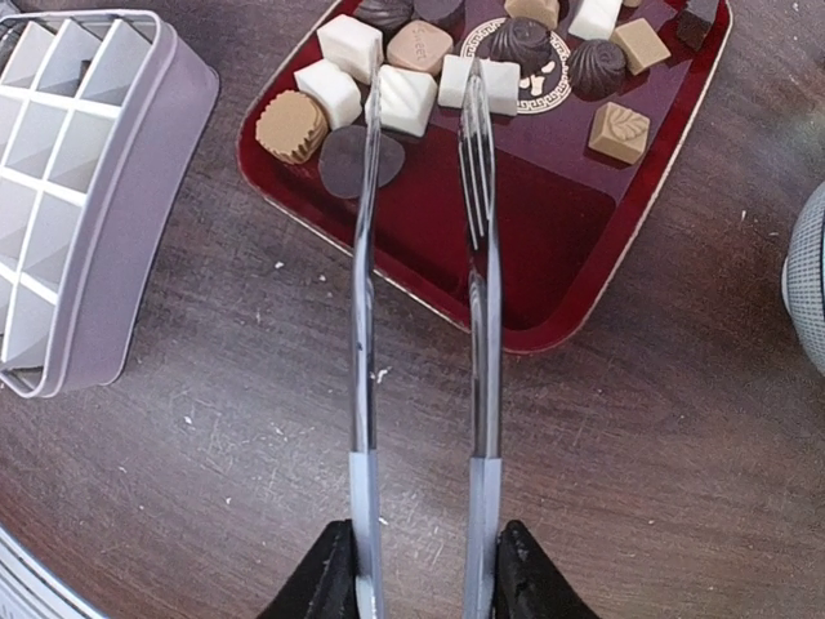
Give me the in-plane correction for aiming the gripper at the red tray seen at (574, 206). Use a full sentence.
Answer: Aiming the tool tip at the red tray without moving forward requires 7cm to the right and 5cm up.
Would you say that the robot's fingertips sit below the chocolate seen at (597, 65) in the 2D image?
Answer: Yes.
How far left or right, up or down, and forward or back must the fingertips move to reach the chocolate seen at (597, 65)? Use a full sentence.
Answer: Relative to the gripper's fingertips, the chocolate seen at (597, 65) is positioned 8cm to the right, 12cm up and 13cm forward.
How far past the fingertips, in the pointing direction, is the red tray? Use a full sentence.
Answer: The approach depth from the fingertips to the red tray is about 12cm.
